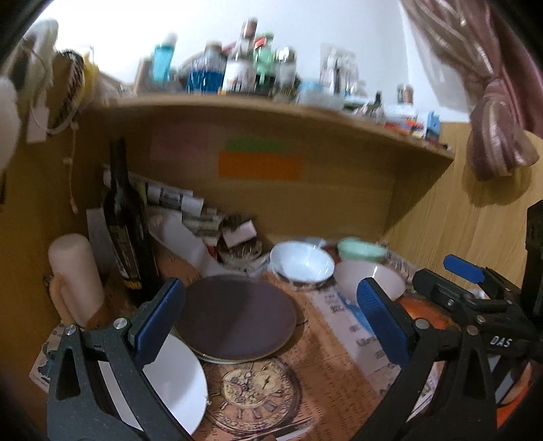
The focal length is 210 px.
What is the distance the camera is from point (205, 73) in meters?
0.262

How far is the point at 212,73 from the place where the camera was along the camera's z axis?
0.871 feet

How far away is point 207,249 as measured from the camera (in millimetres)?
422

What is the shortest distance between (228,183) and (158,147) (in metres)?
0.205

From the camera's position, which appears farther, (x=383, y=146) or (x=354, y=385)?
(x=383, y=146)

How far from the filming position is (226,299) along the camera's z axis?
339 millimetres

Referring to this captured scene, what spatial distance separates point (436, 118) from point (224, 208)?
60.6 centimetres

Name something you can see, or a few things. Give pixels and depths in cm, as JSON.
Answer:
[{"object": "dark plate", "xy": [234, 319], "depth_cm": 29.8}]

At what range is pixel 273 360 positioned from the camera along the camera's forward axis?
0.793 ft

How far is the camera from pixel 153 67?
0.266 metres

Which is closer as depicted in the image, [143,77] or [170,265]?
[143,77]

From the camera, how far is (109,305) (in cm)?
25.6

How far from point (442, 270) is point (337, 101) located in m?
0.456

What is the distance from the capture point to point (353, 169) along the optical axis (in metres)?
0.545

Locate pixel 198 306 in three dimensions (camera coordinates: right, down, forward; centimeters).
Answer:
(-12.1, 14.4, 30.7)

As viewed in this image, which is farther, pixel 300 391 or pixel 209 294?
pixel 209 294

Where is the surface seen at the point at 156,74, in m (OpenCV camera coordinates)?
(-0.225, -0.280, 0.286)

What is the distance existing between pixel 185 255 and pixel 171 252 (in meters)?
0.028
